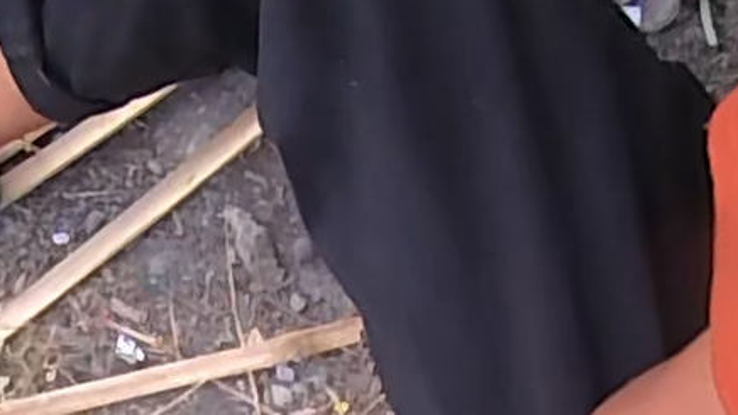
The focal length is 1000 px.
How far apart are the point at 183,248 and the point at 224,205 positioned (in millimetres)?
49

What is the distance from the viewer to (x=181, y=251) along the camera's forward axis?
2.561 ft

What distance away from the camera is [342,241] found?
463 millimetres

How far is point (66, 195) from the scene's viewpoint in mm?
793

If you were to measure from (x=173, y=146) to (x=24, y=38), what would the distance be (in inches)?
10.30

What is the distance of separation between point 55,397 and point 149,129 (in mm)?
244

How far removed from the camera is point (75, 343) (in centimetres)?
73.3

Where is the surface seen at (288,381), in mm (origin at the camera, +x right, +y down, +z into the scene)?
(-61, 130, 749)

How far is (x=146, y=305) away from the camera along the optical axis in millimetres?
756

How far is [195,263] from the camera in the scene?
2.554ft

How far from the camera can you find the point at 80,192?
0.799 meters

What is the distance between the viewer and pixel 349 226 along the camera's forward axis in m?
0.459

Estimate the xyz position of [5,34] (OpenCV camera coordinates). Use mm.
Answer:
(-221, -105, 584)

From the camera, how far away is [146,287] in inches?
29.98

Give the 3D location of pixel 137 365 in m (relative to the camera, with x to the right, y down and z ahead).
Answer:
(-0.173, 0.118, 0.733)
